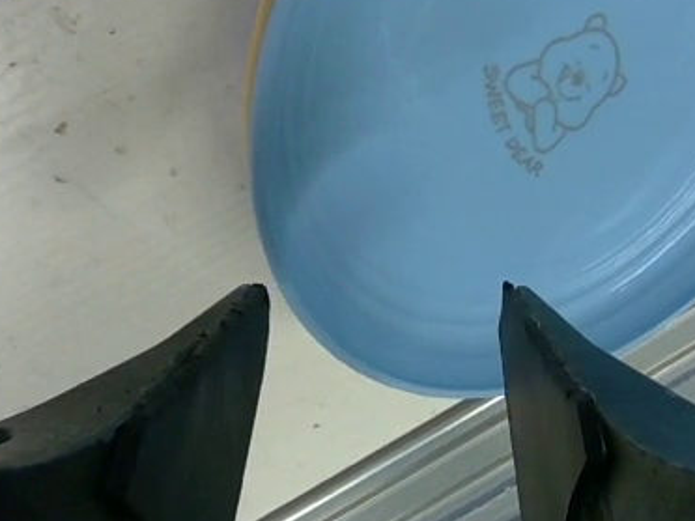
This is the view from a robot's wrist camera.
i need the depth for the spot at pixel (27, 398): 24.9 centimetres.
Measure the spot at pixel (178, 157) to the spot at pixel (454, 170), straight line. 8.0 centimetres.
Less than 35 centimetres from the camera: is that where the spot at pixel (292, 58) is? Yes.
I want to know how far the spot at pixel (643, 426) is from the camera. 7.3 centimetres.
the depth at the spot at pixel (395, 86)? 18.7 centimetres.
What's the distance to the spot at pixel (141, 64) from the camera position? 19.3 centimetres.
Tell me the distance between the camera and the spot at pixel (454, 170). 21.2 centimetres.
